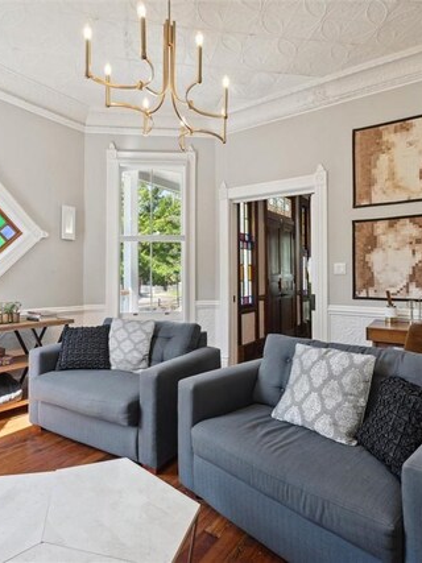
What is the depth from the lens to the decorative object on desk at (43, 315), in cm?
354.1
